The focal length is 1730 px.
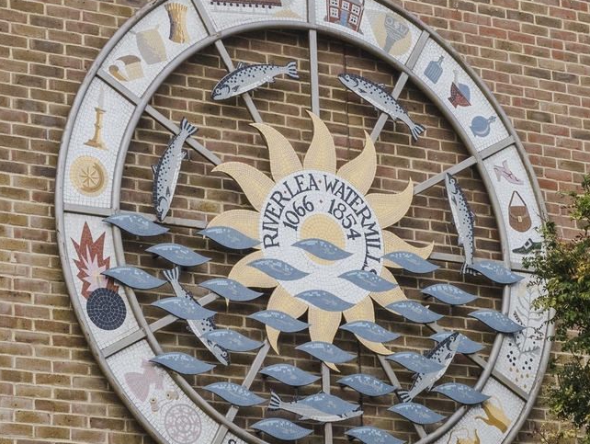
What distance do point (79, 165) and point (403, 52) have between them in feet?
9.11

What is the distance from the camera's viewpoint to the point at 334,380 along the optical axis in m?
11.8

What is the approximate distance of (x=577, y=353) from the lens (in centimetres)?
1255

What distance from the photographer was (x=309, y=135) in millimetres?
12335

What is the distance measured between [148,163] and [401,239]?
1909mm

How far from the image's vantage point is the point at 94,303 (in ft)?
36.6

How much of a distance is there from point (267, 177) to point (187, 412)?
181 cm

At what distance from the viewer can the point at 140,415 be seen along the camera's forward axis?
1105 cm

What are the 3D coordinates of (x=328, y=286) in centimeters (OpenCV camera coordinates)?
(23, 44, 1193)

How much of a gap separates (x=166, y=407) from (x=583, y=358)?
10.2 feet

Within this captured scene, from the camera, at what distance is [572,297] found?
34.4ft

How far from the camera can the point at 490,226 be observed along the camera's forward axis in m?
12.7

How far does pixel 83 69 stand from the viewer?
462 inches

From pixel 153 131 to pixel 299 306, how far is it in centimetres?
155

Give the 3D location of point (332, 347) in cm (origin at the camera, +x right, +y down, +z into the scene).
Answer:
(25, 86, 1175)

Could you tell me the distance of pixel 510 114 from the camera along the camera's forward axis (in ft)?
43.1

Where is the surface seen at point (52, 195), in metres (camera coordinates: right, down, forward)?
(-1.58, -0.17, 11.37)

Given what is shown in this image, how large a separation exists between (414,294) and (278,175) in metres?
1.30
